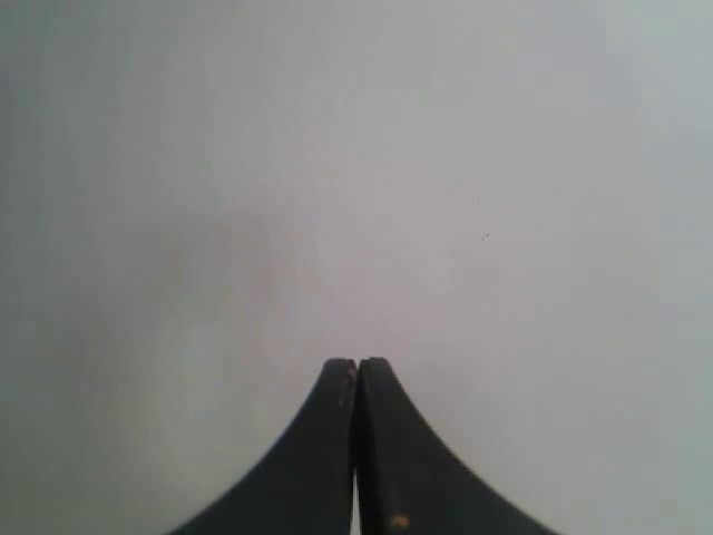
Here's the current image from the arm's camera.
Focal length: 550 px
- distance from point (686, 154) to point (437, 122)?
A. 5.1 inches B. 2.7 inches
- A.
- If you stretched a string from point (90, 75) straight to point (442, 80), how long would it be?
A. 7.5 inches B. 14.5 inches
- A.
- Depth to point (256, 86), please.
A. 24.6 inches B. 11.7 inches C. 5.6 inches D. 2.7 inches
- B.
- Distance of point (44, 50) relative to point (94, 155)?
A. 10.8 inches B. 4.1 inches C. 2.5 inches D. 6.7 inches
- C.
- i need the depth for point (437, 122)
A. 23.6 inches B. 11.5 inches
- B.
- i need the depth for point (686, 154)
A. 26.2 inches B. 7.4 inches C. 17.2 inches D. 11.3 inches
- D.
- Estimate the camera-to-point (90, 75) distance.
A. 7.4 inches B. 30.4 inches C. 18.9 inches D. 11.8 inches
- D.
